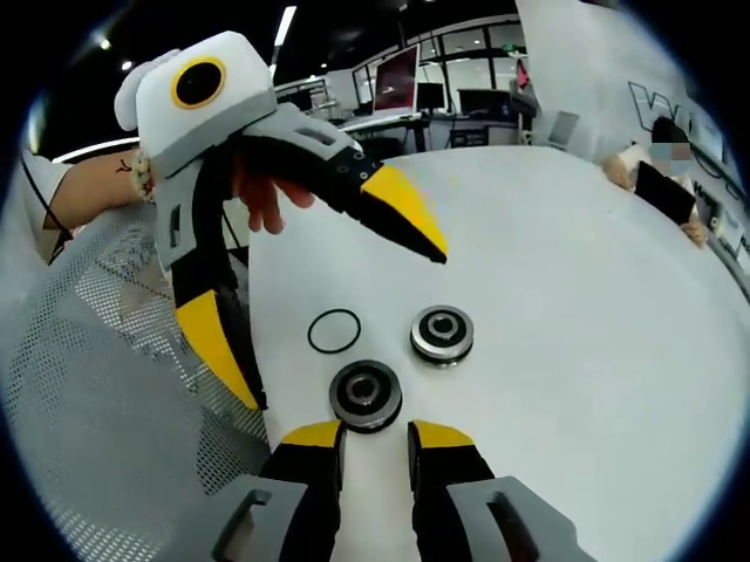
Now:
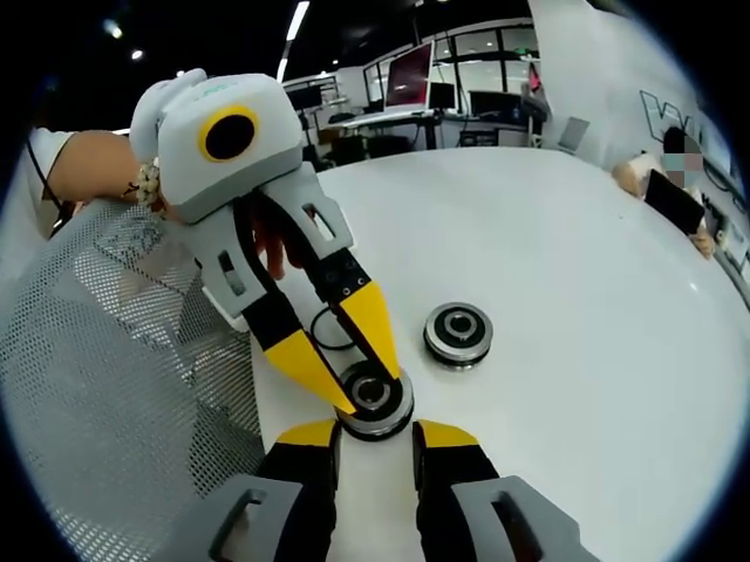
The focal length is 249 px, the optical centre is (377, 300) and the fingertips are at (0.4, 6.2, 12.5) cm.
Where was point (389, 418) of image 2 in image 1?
[380, 412]
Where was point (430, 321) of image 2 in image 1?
[415, 323]
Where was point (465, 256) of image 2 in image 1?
[450, 260]
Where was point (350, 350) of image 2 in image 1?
[345, 352]
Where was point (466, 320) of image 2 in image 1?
[448, 321]
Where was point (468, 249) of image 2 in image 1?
[452, 252]
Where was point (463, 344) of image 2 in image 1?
[446, 344]
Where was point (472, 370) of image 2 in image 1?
[457, 367]
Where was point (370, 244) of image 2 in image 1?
[359, 250]
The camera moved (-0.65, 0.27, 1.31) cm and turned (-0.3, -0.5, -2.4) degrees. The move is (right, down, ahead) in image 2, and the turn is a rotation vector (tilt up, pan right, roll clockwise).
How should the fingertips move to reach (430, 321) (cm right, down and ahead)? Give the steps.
Same point in image 1: (415, 323)
Lens distortion: small
Without the rotation = (415, 323) rotated by (0.3, 0.5, 2.4) degrees = (416, 323)
Disparity in x = 416 - 430 = -14 px
Pixels from centre = 416 - 377 = 39 px
Depth = (focal length · move right - pixels from centre · move ahead) / disparity = (249 · (-0.65) - 39 · 1.31) / (-14) = (-161.85 - 51.09) / (-14) = -212.94 / (-14) = 15.2 cm
Right of the camera = (x - centre x) · depth / focal length = (430 - 377) · 15.2 / 249 = 3.2 cm
Down from the camera = (y - centre y) · depth / focal length = (321 - 300) · 15.2 / 249 = 1.3 cm
Offset = (right, down, depth) - fingertips = (3.2, 1.3, 15.2) - (0.4, 6.2, 12.5) = (2.8, -4.9, 2.7) cm
Between the fingers? no
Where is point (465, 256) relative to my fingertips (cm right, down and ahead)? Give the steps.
Same point in image 1: (450, 260)
Lens distortion: too large to triangulate
Depth by eye ≈ 22.1 cm
Right of the camera ≈ 8.3 cm
Down from the camera ≈ -4.1 cm
Offset = (right, down, depth) - fingertips = (8.3, -4.1, 22.1) - (0.4, 6.2, 12.5) = (7.9, -10.3, 9.6) cm
Between the fingers? no
